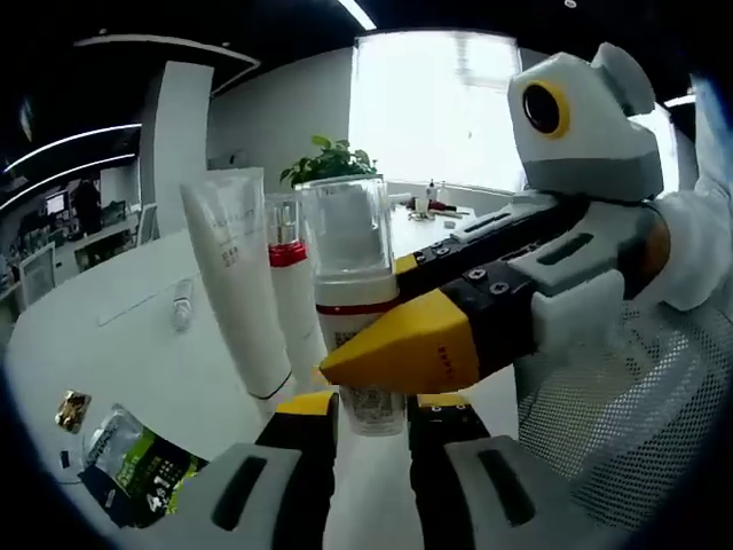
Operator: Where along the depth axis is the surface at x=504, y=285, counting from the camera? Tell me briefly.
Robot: Somewhere near 0.057 meters.
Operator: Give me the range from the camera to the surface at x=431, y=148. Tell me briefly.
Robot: 2.079 meters or so.
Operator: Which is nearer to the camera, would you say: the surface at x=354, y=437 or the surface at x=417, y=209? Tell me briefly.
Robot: The surface at x=354, y=437 is closer.
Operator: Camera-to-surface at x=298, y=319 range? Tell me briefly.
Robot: Its depth is about 0.180 meters.
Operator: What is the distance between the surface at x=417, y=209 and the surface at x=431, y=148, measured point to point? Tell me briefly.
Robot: 1.358 meters
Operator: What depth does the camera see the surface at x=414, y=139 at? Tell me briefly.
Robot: Around 2.104 meters.
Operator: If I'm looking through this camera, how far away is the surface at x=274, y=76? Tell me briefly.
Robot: I'd estimate 2.214 meters.
